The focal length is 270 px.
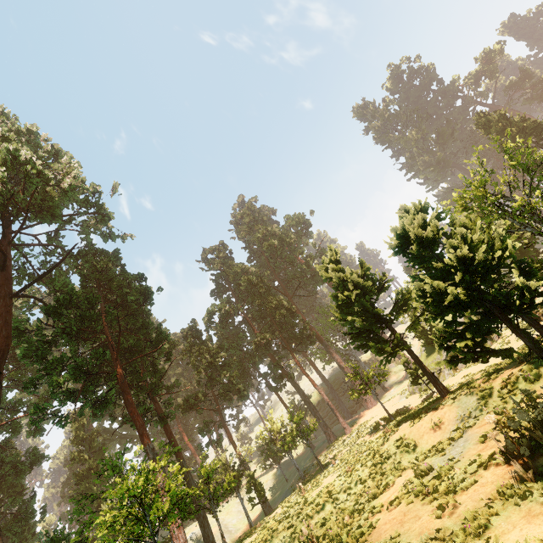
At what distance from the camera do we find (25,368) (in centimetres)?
3516

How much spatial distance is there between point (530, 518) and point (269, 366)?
108 feet

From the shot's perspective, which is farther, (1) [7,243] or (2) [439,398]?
(1) [7,243]

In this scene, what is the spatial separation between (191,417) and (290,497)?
36.4 m

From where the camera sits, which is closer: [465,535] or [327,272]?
[465,535]

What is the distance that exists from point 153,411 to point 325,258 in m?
25.9

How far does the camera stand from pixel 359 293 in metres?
16.5

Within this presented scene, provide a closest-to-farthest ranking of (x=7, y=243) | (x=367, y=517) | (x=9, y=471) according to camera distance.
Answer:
(x=367, y=517)
(x=7, y=243)
(x=9, y=471)

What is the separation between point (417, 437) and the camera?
487 inches

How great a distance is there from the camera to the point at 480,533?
5352 mm

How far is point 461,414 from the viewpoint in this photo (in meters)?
11.4

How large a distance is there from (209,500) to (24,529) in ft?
118

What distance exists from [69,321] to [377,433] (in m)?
26.3

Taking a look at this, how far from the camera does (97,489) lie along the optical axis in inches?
1494

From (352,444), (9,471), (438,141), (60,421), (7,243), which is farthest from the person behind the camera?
(438,141)

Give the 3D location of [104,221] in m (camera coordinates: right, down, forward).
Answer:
(-18.54, -5.52, 30.19)

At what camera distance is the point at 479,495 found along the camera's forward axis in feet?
21.0

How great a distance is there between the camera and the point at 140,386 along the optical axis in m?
25.8

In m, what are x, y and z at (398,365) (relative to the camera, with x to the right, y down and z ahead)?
(26.99, 19.95, 57.78)

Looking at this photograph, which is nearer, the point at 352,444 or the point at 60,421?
the point at 60,421

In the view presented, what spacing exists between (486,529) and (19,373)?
47011 millimetres

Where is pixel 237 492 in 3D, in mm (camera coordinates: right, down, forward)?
(-3290, 21700, 26656)

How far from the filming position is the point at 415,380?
23.1m
